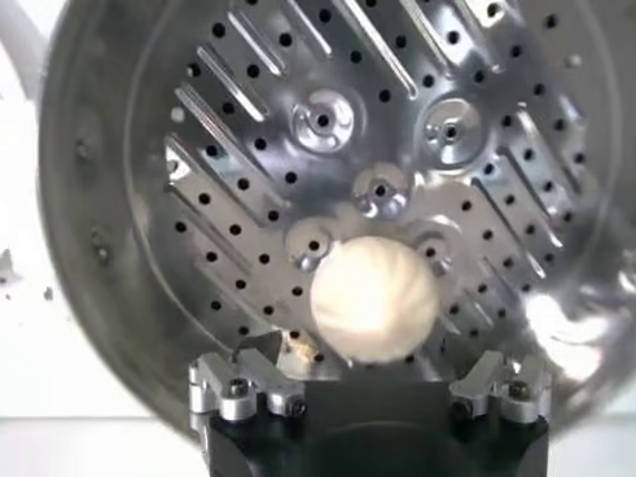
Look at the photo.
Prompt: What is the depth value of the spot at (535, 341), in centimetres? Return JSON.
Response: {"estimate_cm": 25.8}

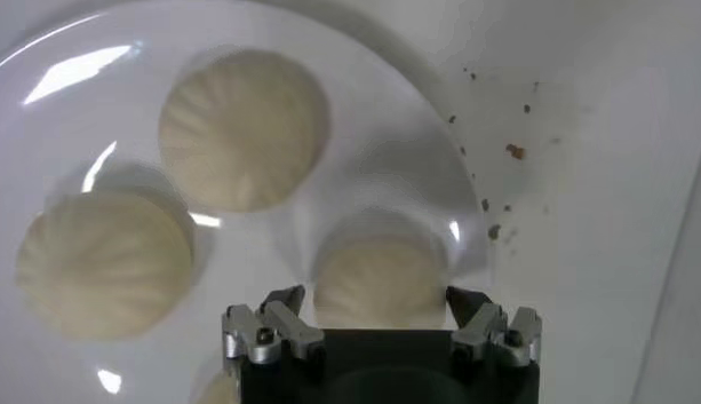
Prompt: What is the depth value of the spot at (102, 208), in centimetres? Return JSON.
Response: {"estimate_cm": 20.3}

